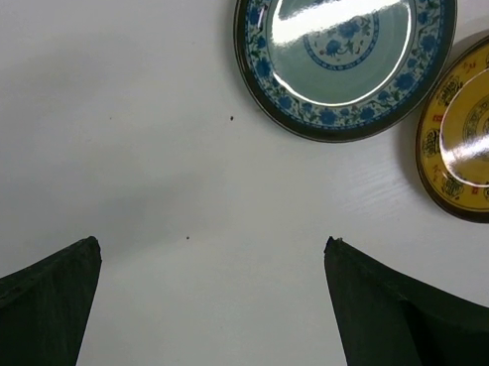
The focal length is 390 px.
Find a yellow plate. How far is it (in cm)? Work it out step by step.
Location: (479, 135)
Endpoints: (479, 43), (479, 221)
Span in the image = 221 - 43 = 178 px
True span ≈ 14.1 cm
Distance from the camera = focal length · true span / span in the image = 390 · 14.1 / 178 = 30.9 cm
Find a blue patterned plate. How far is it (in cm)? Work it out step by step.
Location: (342, 43)
Endpoints: (236, 51), (448, 51)
Span in the image = 448 - 236 = 212 px
True span ≈ 14.8 cm
Distance from the camera = focal length · true span / span in the image = 390 · 14.8 / 212 = 27.2 cm
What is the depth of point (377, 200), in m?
0.32
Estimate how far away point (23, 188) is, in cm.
30.3
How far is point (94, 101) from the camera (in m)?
0.28
